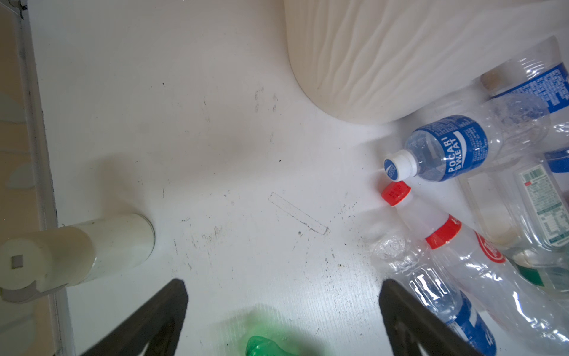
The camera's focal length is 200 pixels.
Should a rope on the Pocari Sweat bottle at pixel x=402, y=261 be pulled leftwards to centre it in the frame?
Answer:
yes
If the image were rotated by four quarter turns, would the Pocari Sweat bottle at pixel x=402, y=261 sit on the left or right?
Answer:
right
